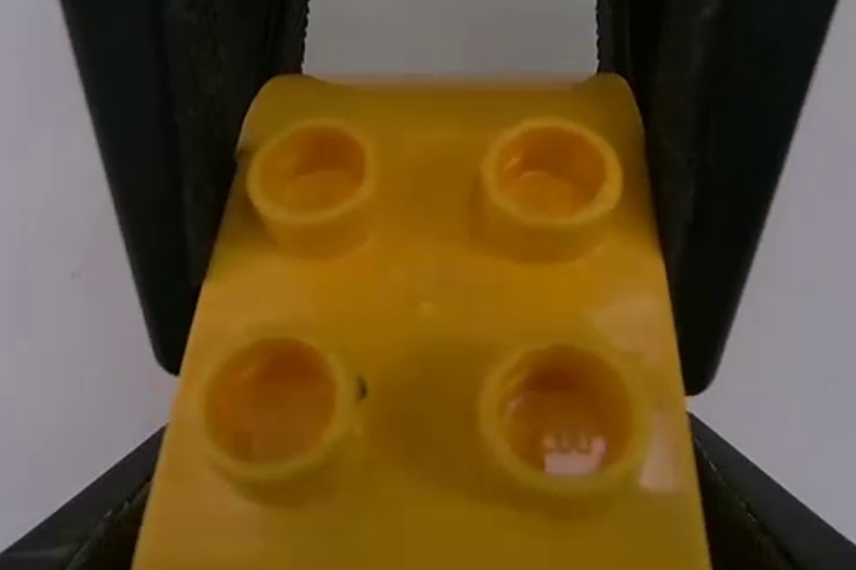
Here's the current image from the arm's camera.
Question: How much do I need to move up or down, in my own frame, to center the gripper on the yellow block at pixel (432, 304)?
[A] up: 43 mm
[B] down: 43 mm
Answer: [A]

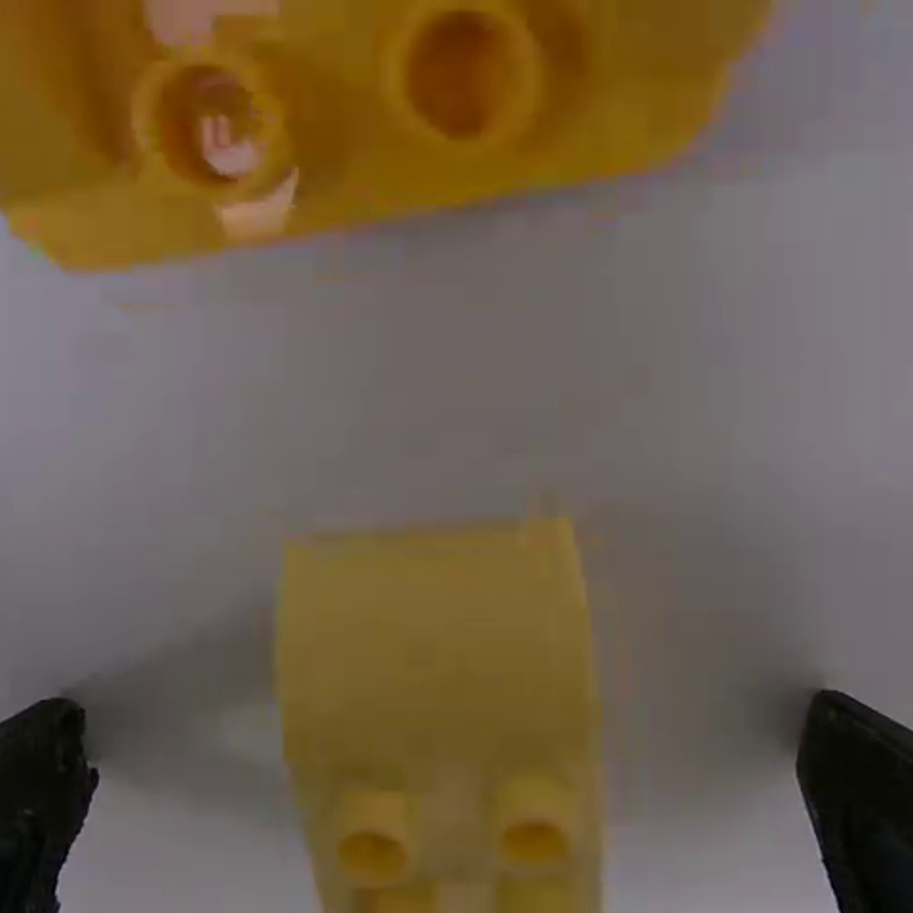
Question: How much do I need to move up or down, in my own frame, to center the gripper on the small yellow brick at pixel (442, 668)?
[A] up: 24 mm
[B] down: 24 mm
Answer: [A]

